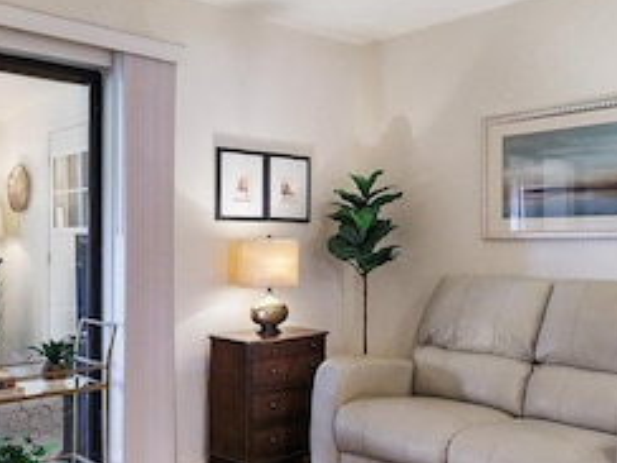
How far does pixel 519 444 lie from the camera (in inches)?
103

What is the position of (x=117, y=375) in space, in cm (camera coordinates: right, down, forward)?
(-100, 75, 341)

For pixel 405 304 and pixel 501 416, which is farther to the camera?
pixel 405 304

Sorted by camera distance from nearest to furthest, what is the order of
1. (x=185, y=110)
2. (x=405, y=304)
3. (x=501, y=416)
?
(x=501, y=416) < (x=185, y=110) < (x=405, y=304)

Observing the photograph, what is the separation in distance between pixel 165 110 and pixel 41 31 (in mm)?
734

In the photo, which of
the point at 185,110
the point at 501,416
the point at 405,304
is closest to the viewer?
the point at 501,416

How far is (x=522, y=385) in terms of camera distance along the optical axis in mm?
3208

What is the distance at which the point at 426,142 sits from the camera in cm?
436

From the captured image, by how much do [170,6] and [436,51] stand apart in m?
1.70

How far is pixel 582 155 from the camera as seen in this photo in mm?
3612

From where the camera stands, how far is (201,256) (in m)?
3.77

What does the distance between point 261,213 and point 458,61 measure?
153 cm

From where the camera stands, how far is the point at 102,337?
346cm

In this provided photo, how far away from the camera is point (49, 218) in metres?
3.46

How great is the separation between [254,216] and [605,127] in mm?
1952

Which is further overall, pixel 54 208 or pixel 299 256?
pixel 299 256

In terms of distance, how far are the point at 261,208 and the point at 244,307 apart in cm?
60

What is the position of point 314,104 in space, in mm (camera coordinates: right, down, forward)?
(27, -815, 4359)

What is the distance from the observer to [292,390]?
3.70m

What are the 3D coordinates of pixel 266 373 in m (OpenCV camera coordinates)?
(-0.23, 0.76, 3.57)

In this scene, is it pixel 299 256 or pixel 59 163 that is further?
pixel 299 256

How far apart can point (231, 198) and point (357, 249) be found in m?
0.84

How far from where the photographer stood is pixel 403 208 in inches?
176
